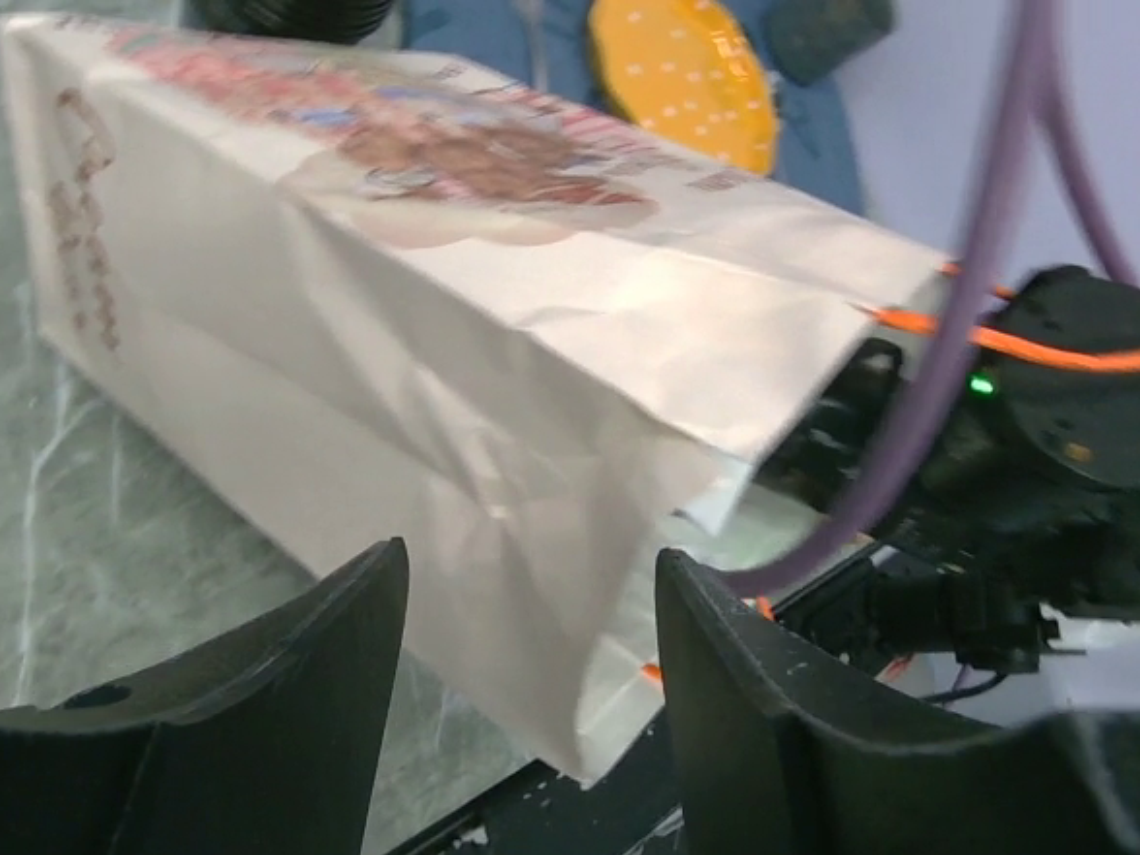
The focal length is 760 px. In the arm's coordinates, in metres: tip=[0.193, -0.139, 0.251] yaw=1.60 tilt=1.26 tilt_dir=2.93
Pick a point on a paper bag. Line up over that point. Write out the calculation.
Paper bag: pixel (410, 295)
Spot straight below the gripper: (226, 635)
Offset right in the image ~ -0.019 m (measured parallel to the ground, though from here the point appears right of the landing spot)
Offset up in the image ~ 0.063 m
Image right, in the arm's axes = (cos(yaw), sin(yaw)) = (cos(1.60), sin(1.60)) = (-0.029, 1.000)
Image up, in the arm's axes = (-sin(yaw), cos(yaw)) = (-1.000, -0.029)
Move = offset right * image right + offset up * image up = -0.019 * (-0.029, 1.000) + 0.063 * (-1.000, -0.029) = (-0.062, -0.021) m
Goal = tip + move = (0.193, -0.139) + (-0.062, -0.021) = (0.131, -0.160) m
Length of the move = sqrt((-0.062)**2 + (-0.021)**2) = 0.065 m
Lined up before the move (within 0.02 m)? 0.065 >= 0.02, so no
